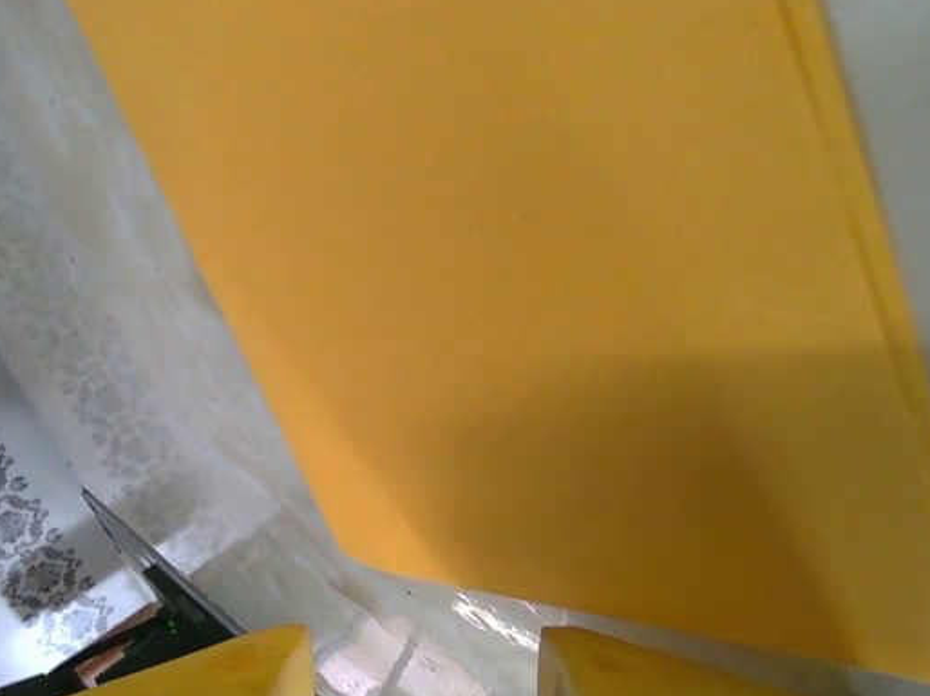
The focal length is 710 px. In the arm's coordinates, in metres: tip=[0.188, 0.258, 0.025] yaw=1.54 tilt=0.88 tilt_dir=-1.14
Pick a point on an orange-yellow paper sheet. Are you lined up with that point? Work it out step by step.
Orange-yellow paper sheet: at (527, 216)
Spot straight below the gripper: (512, 585)
Offset right in the image ≈ -0.006 m (as if seen from straight overhead; perspective puts the point's pixel right of the landing spot)
Offset up in the image ≈ 0.057 m
Image right, in the arm's axes = (cos(yaw), sin(yaw)) = (cos(1.54), sin(1.54)) = (0.031, 1.000)
Image up, in the arm's axes = (-sin(yaw), cos(yaw)) = (-1.000, 0.031)
Move = offset right × image right + offset up × image up = -0.006 × (0.031, 1.000) + 0.057 × (-1.000, 0.031) = (-0.057, -0.004) m
Goal = tip + move = (0.188, 0.258) + (-0.057, -0.004) = (0.131, 0.254) m
Distance to move = √((-0.057)² + (-0.004)²) = 0.057 m
Lined up (within 0.02 m)? 0.057 ≥ 0.02, so no
